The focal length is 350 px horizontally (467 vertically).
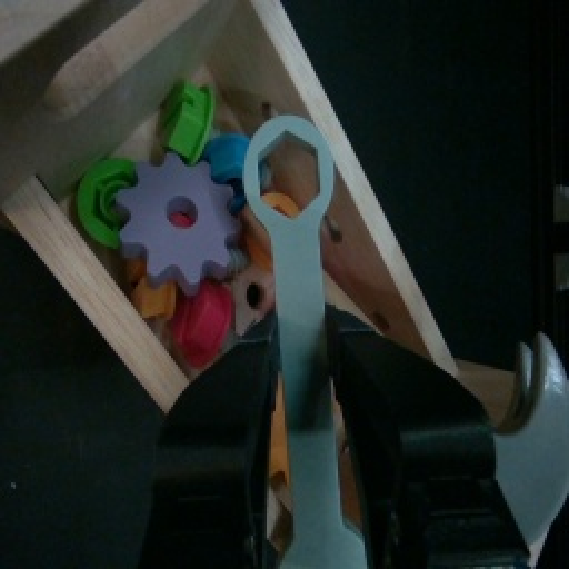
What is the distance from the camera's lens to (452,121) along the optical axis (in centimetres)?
29.1

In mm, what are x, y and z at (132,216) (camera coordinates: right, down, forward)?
(-66, -21, 150)

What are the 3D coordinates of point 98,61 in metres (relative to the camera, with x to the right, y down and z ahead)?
(-0.054, -0.048, 0.099)

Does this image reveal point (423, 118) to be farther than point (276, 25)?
Yes

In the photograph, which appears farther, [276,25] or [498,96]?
[498,96]

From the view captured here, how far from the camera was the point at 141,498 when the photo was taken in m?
0.19

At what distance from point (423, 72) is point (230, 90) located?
6.70 inches

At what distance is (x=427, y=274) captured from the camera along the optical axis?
27.2 cm

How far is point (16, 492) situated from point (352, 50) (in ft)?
0.89

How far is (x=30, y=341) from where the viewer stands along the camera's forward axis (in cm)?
16.5

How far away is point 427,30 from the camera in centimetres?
27.8

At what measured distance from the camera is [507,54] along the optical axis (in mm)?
331

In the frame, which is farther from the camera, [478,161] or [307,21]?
[478,161]

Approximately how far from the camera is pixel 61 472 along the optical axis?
0.17 metres

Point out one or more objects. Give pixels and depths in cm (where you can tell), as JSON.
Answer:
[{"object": "open toolbox", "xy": [134, 56], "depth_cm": 10.6}, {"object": "purple gear", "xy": [185, 221], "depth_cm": 16.7}, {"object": "wrench", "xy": [294, 247]}]

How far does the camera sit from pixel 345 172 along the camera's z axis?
0.16 m

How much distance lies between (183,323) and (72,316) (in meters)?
0.06

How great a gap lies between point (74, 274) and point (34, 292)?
2.74 inches
